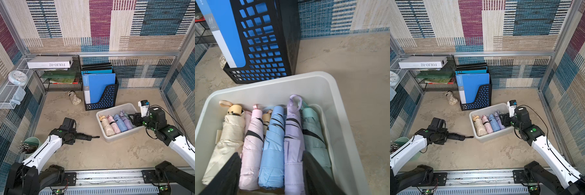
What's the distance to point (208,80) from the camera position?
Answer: 50.0 cm
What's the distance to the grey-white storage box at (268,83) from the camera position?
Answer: 23.0 cm
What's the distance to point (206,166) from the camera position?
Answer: 20.7 cm
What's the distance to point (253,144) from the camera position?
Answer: 22.5 cm
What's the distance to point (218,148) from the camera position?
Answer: 21.1 cm
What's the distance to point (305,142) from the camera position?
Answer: 24.8 cm
